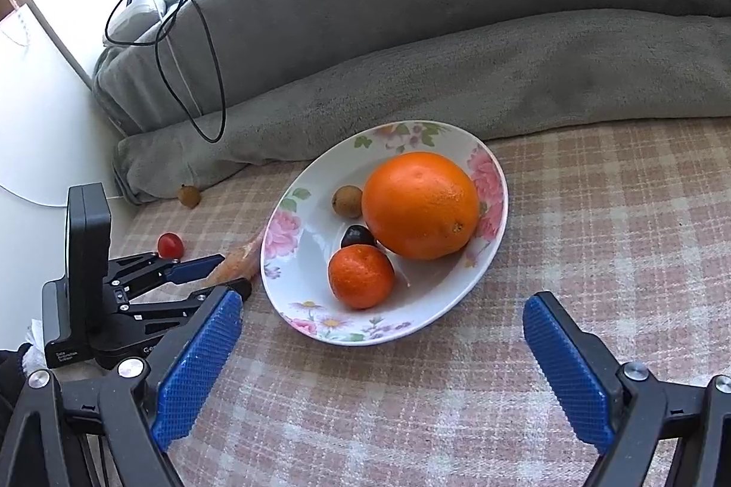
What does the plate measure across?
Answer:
0.174 metres.
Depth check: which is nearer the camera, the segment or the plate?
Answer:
The plate.
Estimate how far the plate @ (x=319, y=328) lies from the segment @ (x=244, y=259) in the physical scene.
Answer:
0.110 metres.
